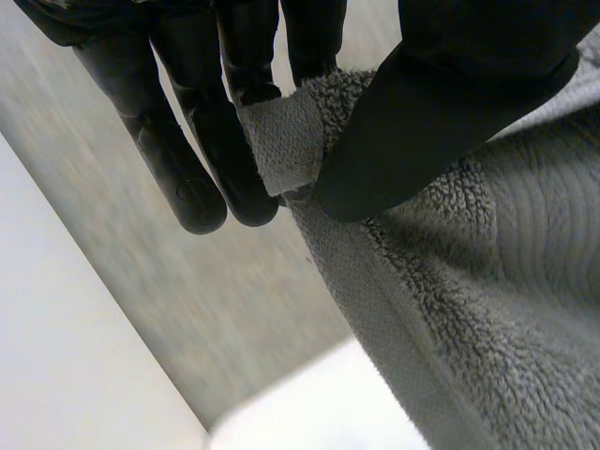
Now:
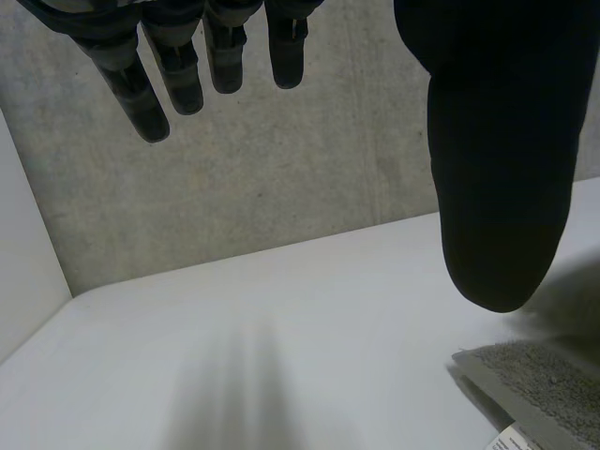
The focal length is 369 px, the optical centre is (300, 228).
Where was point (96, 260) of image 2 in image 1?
[215, 392]
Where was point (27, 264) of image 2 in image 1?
[173, 421]
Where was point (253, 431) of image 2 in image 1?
out of view
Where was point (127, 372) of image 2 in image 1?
out of view
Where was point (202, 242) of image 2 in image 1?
[299, 346]
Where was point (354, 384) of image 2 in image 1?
out of view
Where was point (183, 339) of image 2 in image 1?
out of view
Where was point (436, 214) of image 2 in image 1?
hidden
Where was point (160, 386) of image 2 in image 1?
out of view
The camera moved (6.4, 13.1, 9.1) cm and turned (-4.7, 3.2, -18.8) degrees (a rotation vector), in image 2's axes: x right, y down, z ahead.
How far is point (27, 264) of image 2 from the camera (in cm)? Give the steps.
Match in image 1: (173, 421)
Lens distortion: small
Without the rotation = (173, 421) rotated by (4.7, -3.2, 18.8) degrees = (104, 335)
Parallax in x = 104 - 27 = 77 px
Pixels from centre = 104 - 300 = -196 px
Depth = (focal length × move right - pixels from centre × move ahead) / parallax = (369 × 6.4 - (-196) × 9.1) / 77 = (2361.6 - (-1783.6)) / 77 = 4145.2 / 77 = 53.8 cm
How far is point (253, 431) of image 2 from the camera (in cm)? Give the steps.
Match in image 1: out of view, so can't triangulate
Estimated depth ≈ 25.8 cm
